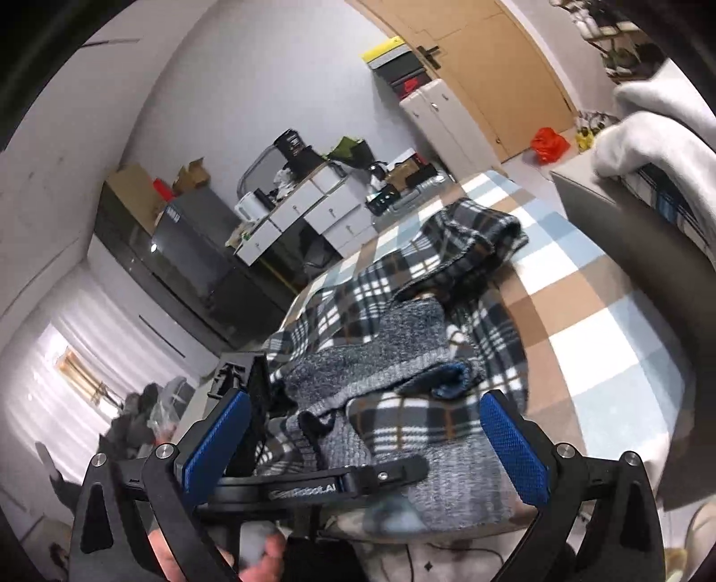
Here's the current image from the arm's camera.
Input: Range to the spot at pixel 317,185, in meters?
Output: about 1.501 meters
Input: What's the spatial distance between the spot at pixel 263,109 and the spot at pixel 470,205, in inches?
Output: about 81.0 inches
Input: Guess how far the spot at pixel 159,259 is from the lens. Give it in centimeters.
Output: about 201.1 centimeters
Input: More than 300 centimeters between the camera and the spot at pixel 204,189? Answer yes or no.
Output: no
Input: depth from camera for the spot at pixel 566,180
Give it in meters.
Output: about 0.244 meters
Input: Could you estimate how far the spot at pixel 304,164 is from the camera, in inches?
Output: about 57.6 inches
